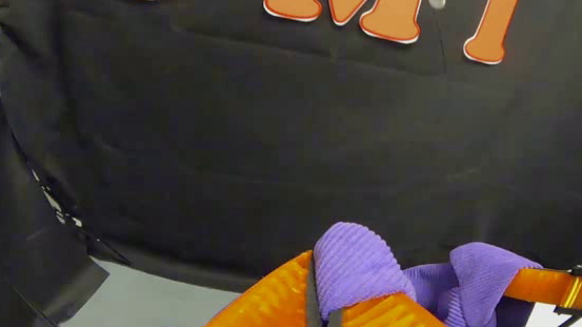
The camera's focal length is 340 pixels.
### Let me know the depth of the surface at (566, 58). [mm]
678

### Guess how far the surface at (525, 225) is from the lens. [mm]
1114

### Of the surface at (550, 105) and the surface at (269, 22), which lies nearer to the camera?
surface at (269, 22)

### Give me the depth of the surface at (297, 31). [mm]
654

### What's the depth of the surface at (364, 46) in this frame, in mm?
676

